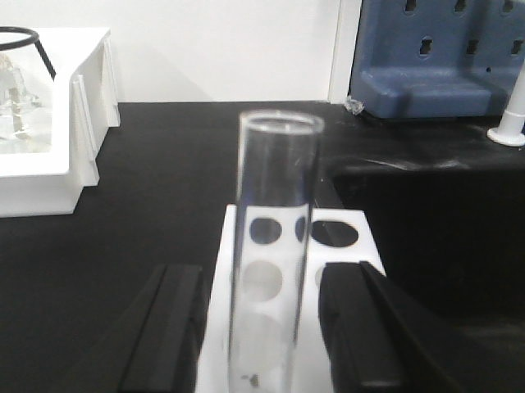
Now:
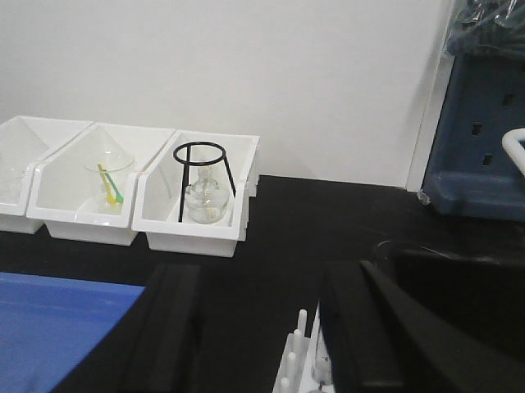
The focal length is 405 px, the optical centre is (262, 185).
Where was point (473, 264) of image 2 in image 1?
[437, 173]
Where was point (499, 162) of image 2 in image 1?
[440, 48]
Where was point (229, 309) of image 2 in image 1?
[58, 300]
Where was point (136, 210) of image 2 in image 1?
out of view
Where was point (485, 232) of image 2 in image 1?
[438, 135]
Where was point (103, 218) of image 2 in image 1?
out of view
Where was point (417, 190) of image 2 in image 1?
[344, 100]
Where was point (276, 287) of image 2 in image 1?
[154, 247]
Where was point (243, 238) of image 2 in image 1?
[92, 180]
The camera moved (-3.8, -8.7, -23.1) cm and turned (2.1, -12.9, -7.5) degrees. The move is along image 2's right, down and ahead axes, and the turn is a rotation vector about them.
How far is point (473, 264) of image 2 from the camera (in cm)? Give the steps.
Same point in image 1: (437, 173)
Lens distortion: small
Corrected for the turn = (437, 173) rotated by (-2.1, 12.9, 7.5) degrees = (558, 220)
Parallax in x = 558 - 473 = 85 px
Pixels from centre = 558 - 262 = 296 px
Depth = (focal length * move right - pixels from centre * move ahead) / parallax = (405 * (-3.8) - 296 * (-23.1)) / 85 = (-1539 - (-6837.6)) / 85 = 5298.6 / 85 = 62.3 cm
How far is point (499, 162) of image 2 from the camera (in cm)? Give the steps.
Same point in image 1: (440, 48)
Lens distortion: small
Corrected for the turn = (440, 48) rotated by (-2.1, 12.9, 7.5) degrees = (579, 80)
Parallax in y = 80 - 162 = -82 px
Pixels from centre = 80 - 185 = -105 px
Depth = (focal length * move down - pixels from centre * move ahead) / parallax = (405 * (-8.7) - (-105) * (-23.1)) / (-82) = (-3523.5 - 2425.5) / (-82) = -5949 / (-82) = 72.5 cm
